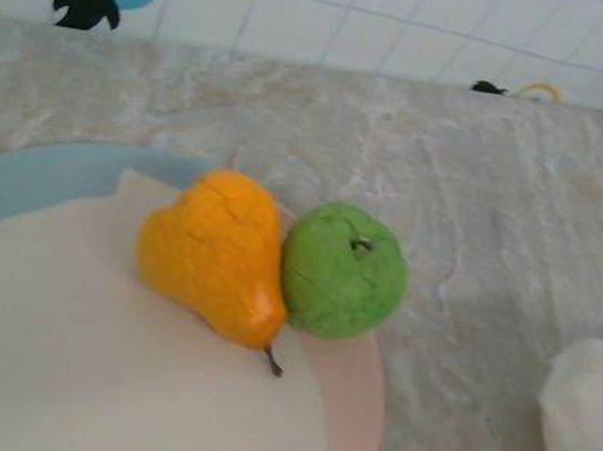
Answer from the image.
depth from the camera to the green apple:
27 centimeters.
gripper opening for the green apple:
7 centimeters.
